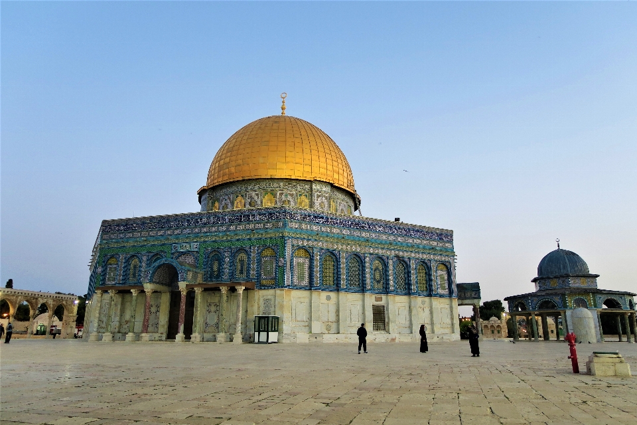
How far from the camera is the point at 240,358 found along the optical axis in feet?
43.0

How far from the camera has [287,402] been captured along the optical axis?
5637mm

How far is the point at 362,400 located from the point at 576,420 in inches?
94.9

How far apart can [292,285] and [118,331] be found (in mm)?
11174

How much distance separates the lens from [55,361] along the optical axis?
38.0 feet

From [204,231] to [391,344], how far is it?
42.7 feet

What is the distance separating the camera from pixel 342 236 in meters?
28.4

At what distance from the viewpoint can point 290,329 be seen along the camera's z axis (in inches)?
990

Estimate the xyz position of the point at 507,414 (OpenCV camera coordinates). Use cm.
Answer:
(209, 222, 496)

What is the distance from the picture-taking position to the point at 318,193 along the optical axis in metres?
32.4

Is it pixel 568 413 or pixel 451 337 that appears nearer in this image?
pixel 568 413

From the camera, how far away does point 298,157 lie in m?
32.7

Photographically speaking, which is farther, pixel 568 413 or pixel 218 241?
pixel 218 241

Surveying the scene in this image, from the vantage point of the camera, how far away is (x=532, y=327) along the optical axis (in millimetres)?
35469

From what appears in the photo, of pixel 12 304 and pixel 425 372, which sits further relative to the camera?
pixel 12 304

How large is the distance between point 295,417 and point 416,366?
21.4 feet

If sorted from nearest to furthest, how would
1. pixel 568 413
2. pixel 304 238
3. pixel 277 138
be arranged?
pixel 568 413
pixel 304 238
pixel 277 138

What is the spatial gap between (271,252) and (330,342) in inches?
242

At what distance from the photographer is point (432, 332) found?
29422 millimetres

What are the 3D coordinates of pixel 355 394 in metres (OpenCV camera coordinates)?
(0.52, 2.56, 6.35)

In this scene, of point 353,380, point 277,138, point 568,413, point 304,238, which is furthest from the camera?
point 277,138

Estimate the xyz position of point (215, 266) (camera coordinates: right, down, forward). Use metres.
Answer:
(-6.23, 3.27, 27.22)

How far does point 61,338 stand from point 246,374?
116ft
